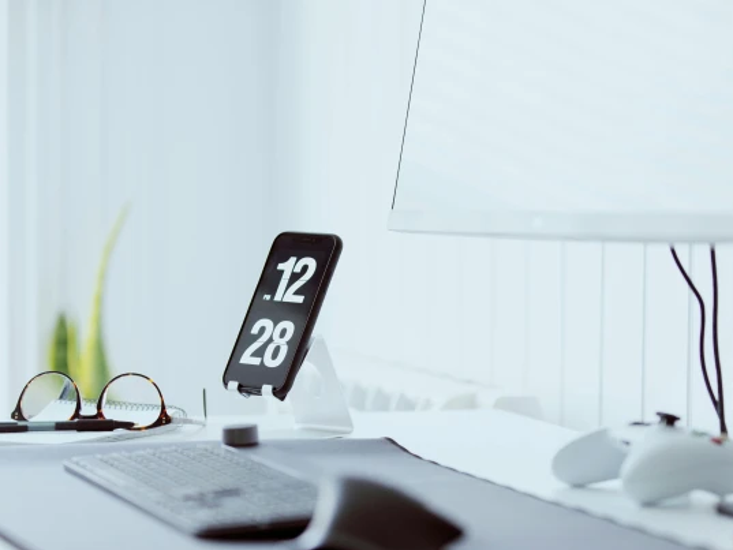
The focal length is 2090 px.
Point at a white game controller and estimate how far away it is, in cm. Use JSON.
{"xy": [654, 460], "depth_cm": 142.1}
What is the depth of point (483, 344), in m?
2.354
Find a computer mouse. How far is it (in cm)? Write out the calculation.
Position in the image: (373, 528)
Edge pixels: (310, 523), (462, 535)
Apparent size = sqrt((462 - 310)^2 + (535 - 523)^2) = 152 px
True size ≈ 8.9 cm
Distance = focal length * true size / apparent size = 2090 * 8.9 / 152 = 122.4 cm
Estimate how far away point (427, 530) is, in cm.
122.9
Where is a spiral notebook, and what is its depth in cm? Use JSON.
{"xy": [64, 437], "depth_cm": 174.5}
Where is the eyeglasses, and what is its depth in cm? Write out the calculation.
Position in the image: (108, 403)
Edge pixels: (18, 396), (202, 422)
Apparent size = sqrt((202 - 18)^2 + (422 - 396)^2) = 186 px
True size ≈ 16.6 cm
Distance = focal length * true size / apparent size = 2090 * 16.6 / 186 = 186.5 cm
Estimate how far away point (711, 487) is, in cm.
144.4
